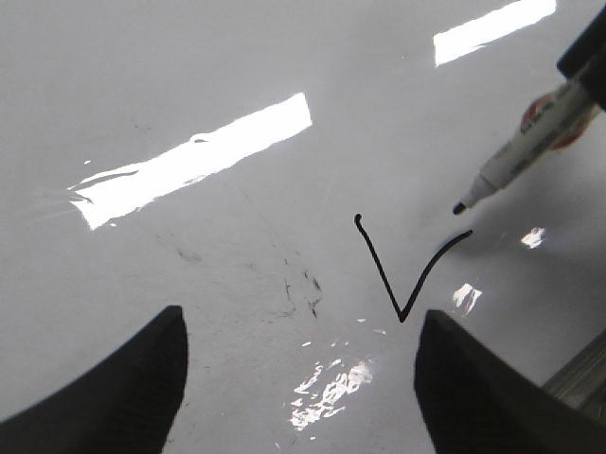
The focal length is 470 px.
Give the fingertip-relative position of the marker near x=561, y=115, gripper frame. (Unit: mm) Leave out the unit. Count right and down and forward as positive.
[114, -38, 107]

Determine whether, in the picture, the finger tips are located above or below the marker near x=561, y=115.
below

